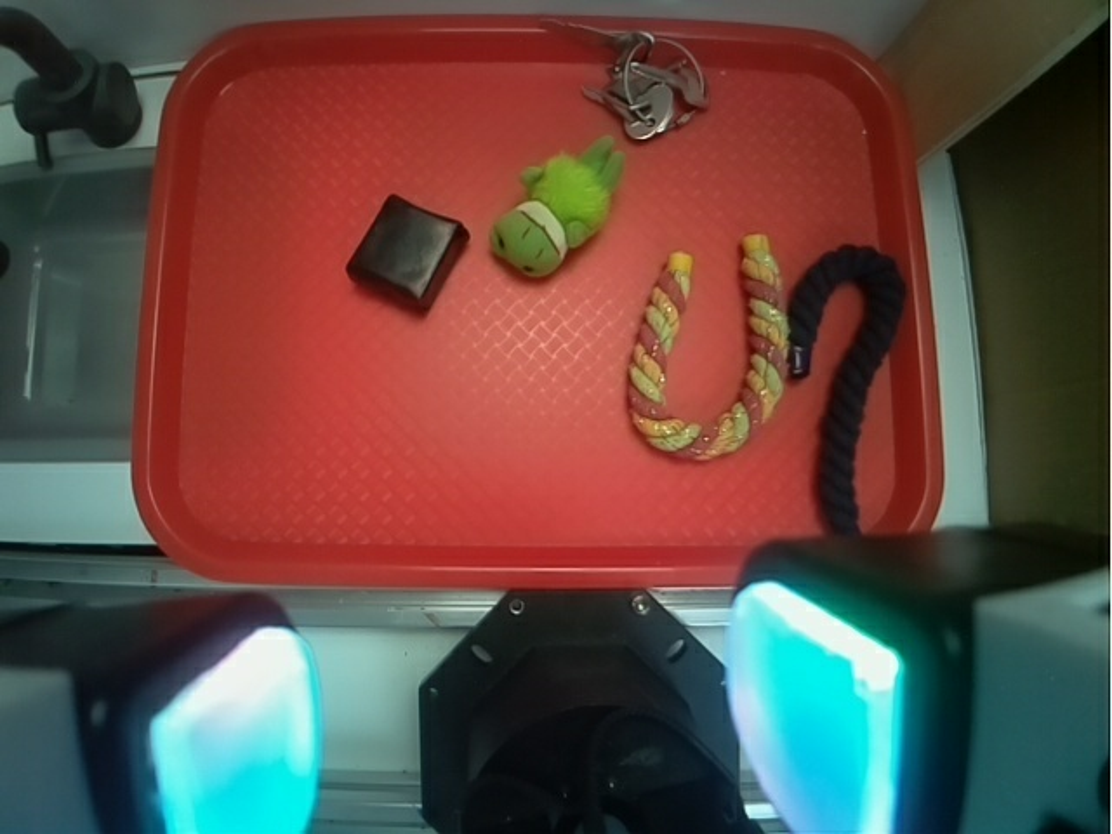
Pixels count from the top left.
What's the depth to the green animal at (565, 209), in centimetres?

27.5 centimetres

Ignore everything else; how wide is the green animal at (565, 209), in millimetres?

46 millimetres

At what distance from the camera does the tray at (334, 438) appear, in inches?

11.4 inches

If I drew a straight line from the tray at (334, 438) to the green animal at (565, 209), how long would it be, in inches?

6.4 inches

